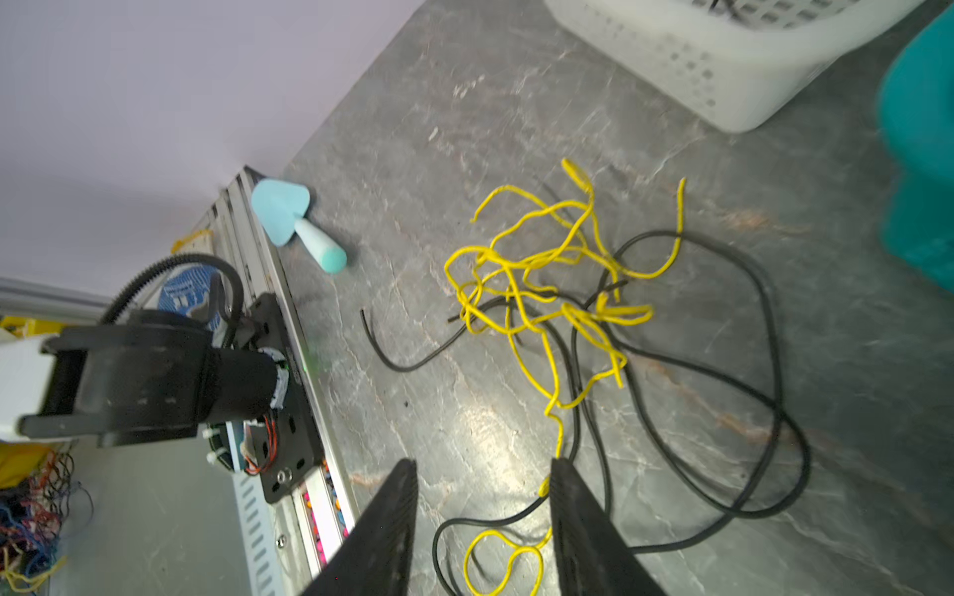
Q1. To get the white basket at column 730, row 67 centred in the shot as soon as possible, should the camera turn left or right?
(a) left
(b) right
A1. (b)

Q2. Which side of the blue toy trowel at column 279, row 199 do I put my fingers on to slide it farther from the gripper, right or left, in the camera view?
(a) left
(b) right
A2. (b)

